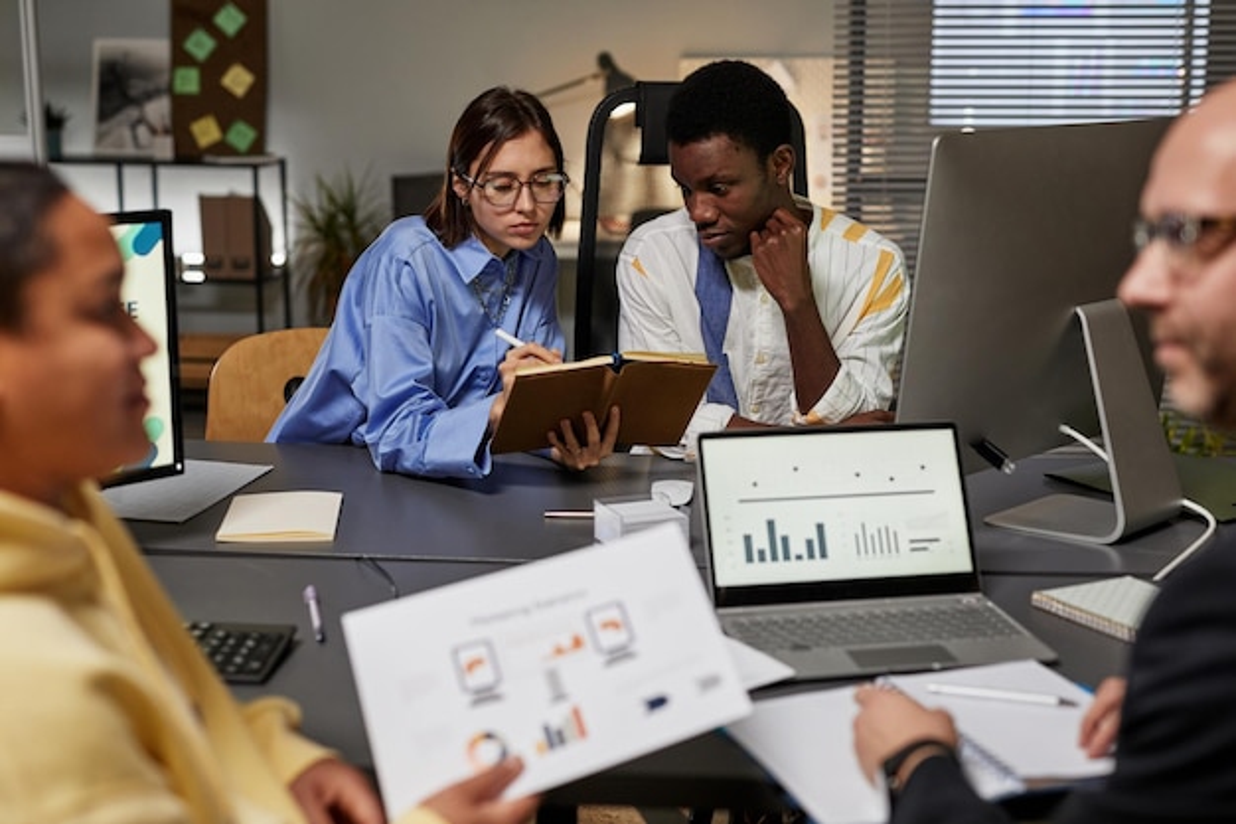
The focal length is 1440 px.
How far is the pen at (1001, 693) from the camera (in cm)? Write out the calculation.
Opposite edges: (925, 687), (1075, 703)
True span across the line of sight: about 14.4 cm
Span in the image = sqrt((1075 - 925)^2 + (703 - 687)^2) = 151 px
Distance = focal length * true span / span in the image = 1440 * 14.4 / 151 = 137.3 cm
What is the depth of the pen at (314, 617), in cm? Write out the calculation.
Opposite edges: (307, 585), (322, 643)
True span across the line of sight: about 6.6 cm
Span in the image = sqrt((322 - 307)^2 + (643 - 585)^2) = 60 px
Distance = focal length * true span / span in the image = 1440 * 6.6 / 60 = 158.4 cm
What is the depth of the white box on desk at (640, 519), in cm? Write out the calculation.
Opposite edges: (593, 520), (689, 519)
True span across the line of sight: about 12.4 cm
Span in the image = sqrt((689 - 593)^2 + (520 - 519)^2) = 96 px
Distance = focal length * true span / span in the image = 1440 * 12.4 / 96 = 186.0 cm
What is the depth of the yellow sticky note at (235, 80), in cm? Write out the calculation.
Opposite edges: (225, 71), (249, 89)
True span across the line of sight: about 11.0 cm
Span in the image = sqrt((249 - 225)^2 + (89 - 71)^2) = 30 px
Distance = focal length * true span / span in the image = 1440 * 11.0 / 30 = 528.0 cm
